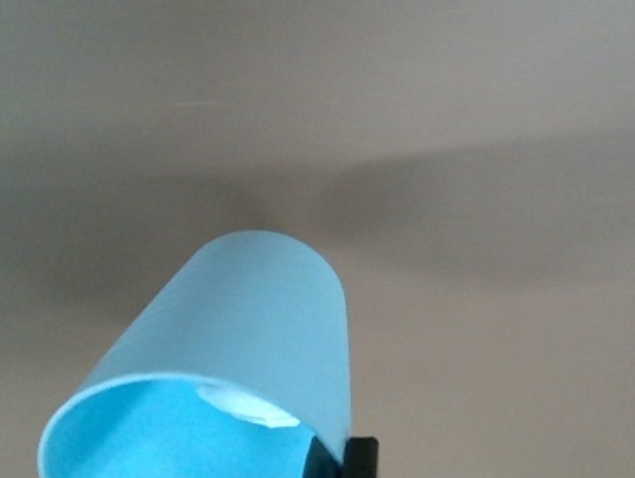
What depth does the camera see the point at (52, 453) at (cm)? 16.2 centimetres
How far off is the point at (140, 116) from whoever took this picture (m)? 0.246 metres
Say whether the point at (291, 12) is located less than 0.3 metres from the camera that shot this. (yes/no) Yes
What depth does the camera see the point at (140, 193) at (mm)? 265 millimetres
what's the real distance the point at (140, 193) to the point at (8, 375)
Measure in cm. 13.8 centimetres
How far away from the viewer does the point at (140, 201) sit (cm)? 26.8 centimetres
